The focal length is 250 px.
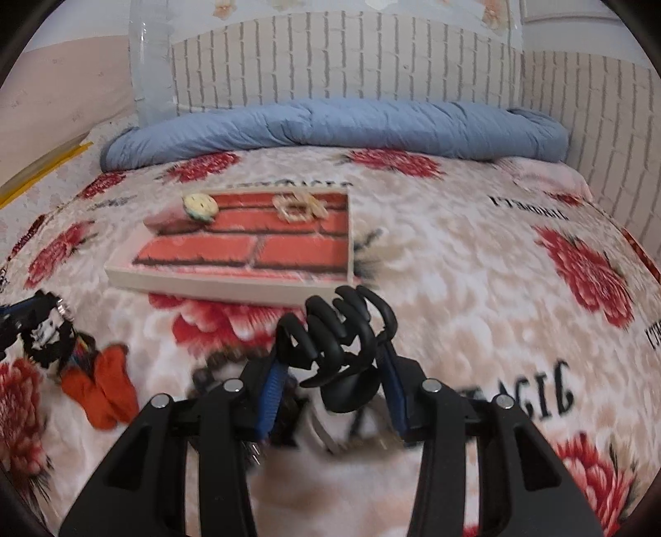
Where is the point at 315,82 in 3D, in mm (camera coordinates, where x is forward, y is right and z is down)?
(944, -73, -873)

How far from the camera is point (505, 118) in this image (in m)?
0.617

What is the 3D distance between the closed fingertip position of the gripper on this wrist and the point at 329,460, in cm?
9.7

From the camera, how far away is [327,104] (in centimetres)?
76.4

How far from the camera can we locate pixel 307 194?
1.294 ft

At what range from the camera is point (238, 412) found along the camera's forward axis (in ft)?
0.215

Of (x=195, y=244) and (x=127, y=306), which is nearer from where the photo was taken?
(x=127, y=306)

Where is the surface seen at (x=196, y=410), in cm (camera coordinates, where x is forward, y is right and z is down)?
(6.5, -4.4, 4.6)

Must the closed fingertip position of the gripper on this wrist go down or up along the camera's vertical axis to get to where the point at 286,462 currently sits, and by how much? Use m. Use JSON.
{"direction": "down", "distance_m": 0.097}

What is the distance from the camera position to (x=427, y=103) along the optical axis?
2.475 feet

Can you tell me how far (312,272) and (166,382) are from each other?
19.8cm

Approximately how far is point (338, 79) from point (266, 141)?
1.806 ft

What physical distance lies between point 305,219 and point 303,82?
3.239 feet

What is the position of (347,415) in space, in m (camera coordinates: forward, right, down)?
(0.171, 0.012, 0.110)

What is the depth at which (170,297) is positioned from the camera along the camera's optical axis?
0.852 ft

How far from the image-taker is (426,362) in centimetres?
20.3

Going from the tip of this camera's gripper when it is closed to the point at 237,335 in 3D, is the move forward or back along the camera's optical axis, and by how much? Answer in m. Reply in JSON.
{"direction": "forward", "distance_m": 0.099}

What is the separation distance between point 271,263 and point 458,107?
0.883m

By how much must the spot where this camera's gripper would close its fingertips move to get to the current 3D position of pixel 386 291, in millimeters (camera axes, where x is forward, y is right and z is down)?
(144, 59, -14)

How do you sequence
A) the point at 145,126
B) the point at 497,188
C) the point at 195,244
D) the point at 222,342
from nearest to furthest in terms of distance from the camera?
the point at 222,342
the point at 195,244
the point at 497,188
the point at 145,126

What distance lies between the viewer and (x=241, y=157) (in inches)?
27.23

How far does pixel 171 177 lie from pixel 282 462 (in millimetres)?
759

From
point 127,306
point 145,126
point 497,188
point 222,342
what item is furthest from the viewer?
point 145,126

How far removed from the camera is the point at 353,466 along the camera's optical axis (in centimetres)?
13.8

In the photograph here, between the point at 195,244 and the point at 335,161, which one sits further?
the point at 335,161

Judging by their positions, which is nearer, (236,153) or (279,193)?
(279,193)

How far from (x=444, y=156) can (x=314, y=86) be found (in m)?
0.702
